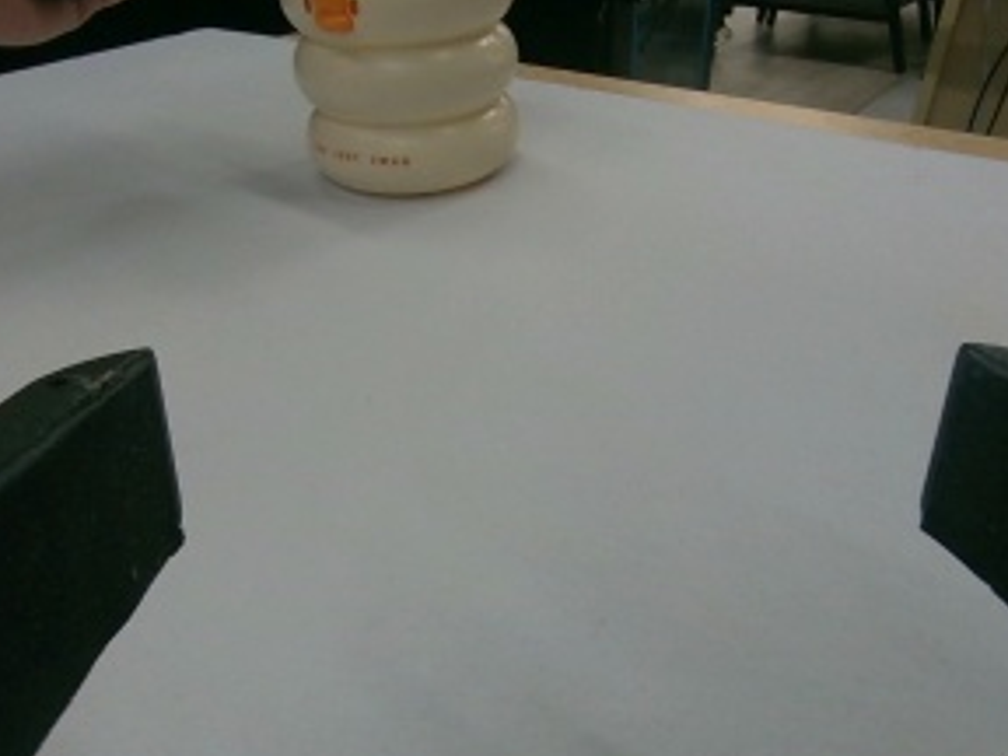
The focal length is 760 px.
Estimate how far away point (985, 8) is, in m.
1.25
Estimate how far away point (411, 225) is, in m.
0.33
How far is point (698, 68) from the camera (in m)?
2.09
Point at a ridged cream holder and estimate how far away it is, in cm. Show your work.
Position in the image: (407, 47)
Edges: (299, 82), (509, 82)
Size in the image = 509 - 299 = 210 px
Real size ≈ 9.2 cm
Distance from the camera = focal length × real size / size in the image = 760 × 9.2 / 210 = 33.3 cm
